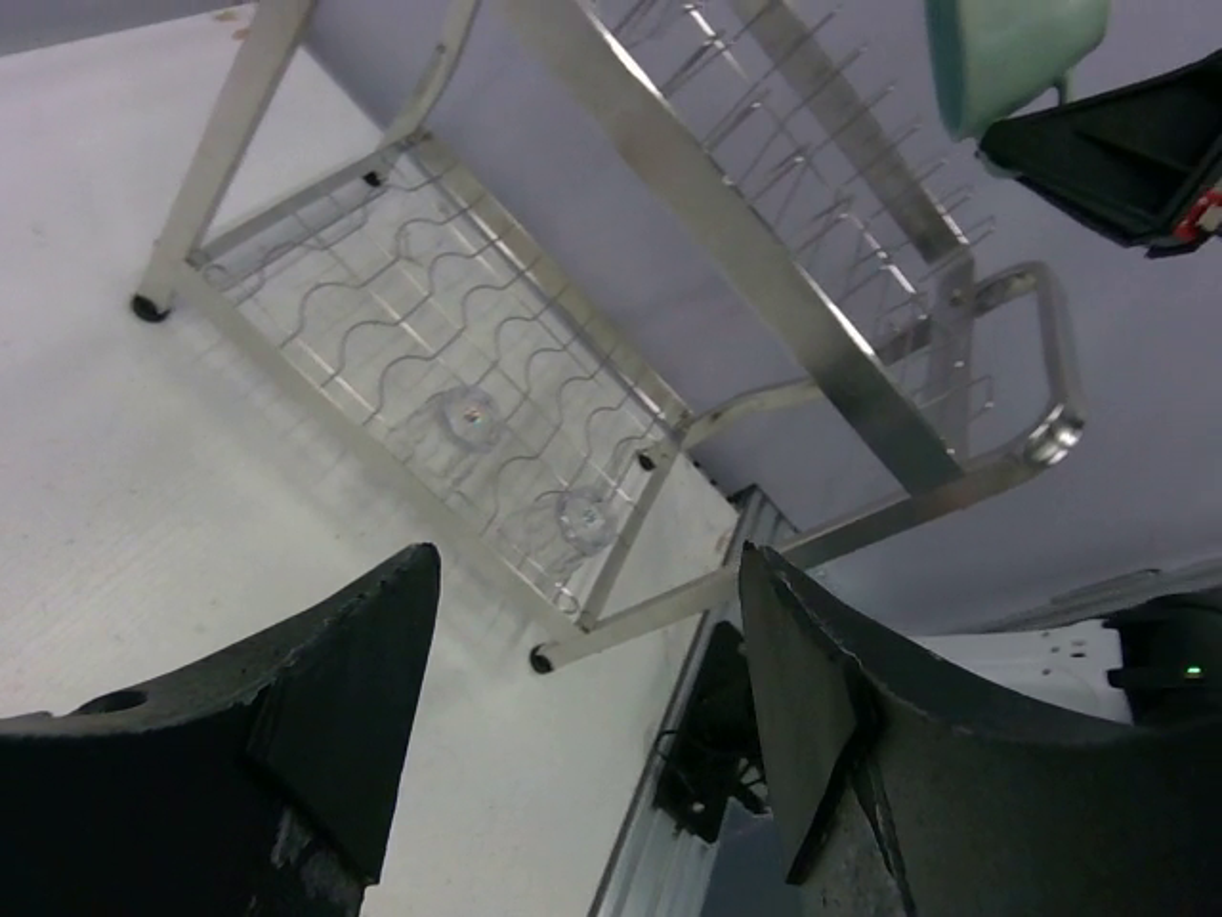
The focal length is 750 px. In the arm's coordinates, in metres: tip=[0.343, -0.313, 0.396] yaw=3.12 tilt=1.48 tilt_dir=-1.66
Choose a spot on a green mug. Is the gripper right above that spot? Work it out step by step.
Green mug: pixel (1012, 58)
Where the gripper would land: (141, 835)
Gap right in the picture ≈ 0.142 m
Gap up in the picture ≈ 0.247 m
Picture right, in the arm's axes = (cos(yaw), sin(yaw)) = (cos(3.12), sin(3.12)) = (-1.000, 0.022)
Picture up, in the arm's axes = (-sin(yaw), cos(yaw)) = (-0.022, -1.000)
Move = gap right × picture right + gap up × picture up = 0.142 × (-1.000, 0.022) + 0.247 × (-0.022, -1.000) = (-0.147, -0.244) m
Target = tip + move = (0.343, -0.313) + (-0.147, -0.244) = (0.196, -0.557) m
Distance to move = √((-0.147)² + (-0.244)²) = 0.285 m
Lined up (within 0.02 m)? 0.285 ≥ 0.02, so no
